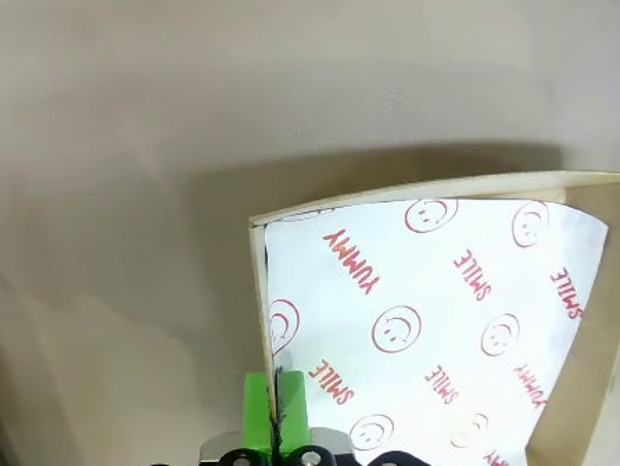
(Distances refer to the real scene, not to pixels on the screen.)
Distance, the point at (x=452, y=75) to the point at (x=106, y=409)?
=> Just about 0.161 m.
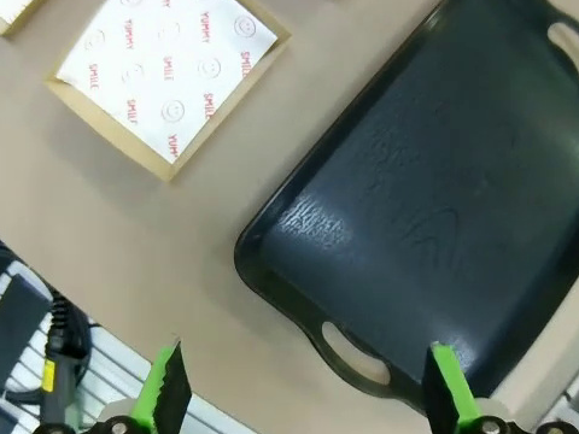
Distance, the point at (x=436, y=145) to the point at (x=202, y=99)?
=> Just about 0.198 m.
